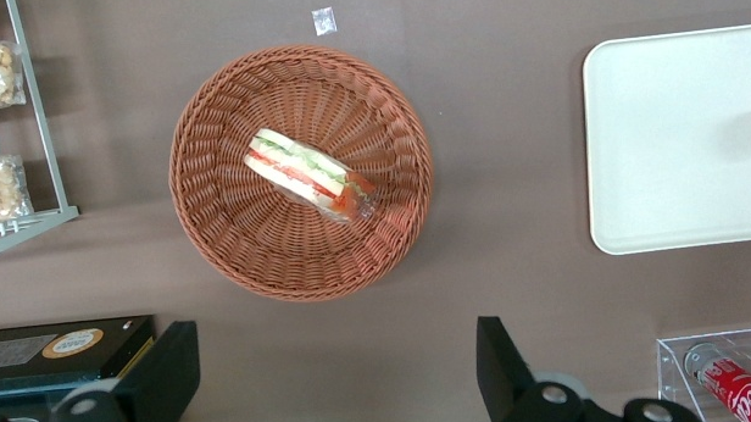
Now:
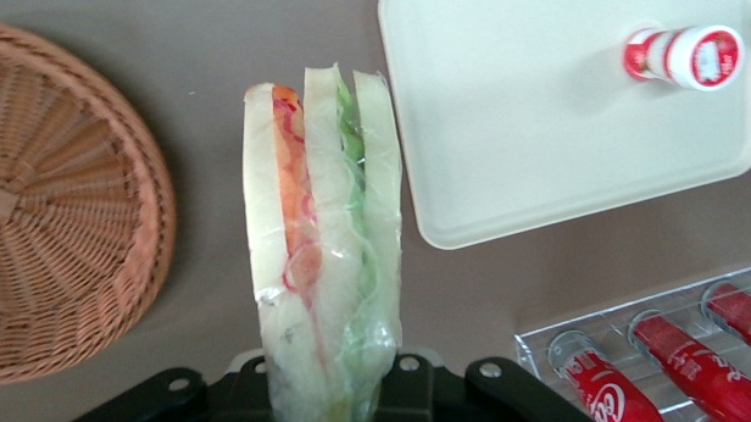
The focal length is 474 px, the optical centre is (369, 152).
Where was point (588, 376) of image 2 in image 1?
[728, 377]
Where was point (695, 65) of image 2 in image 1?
out of view
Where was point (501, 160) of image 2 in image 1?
[661, 189]
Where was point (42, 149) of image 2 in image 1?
[338, 140]
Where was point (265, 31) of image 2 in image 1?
[499, 74]
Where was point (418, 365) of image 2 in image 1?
on the gripper
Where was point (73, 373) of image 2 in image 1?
[317, 310]
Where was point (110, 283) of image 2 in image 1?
[362, 244]
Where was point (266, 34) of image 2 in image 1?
[499, 77]
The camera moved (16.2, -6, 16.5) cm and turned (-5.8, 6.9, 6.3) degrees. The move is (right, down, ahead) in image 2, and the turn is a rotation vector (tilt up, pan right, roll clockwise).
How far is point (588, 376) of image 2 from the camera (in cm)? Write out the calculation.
In image 1: (728, 377)
Lens distortion: small
With the camera's turn undone = (728, 377) rotated by (5.8, -6.9, -6.3) degrees = (652, 273)
Disparity in y = 273 - 376 = -103 px
Pixels from centre = 273 - 152 = 121 px
Depth = (focal length * move down - pixels from centre * move ahead) / disparity = (474 * (-6) - 121 * 16.5) / (-103) = (-2844 - 1996.5) / (-103) = -4840.5 / (-103) = 47.0 cm
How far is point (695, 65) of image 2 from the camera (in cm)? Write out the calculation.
In image 1: out of view, so can't triangulate
Estimated depth ~ 38.7 cm
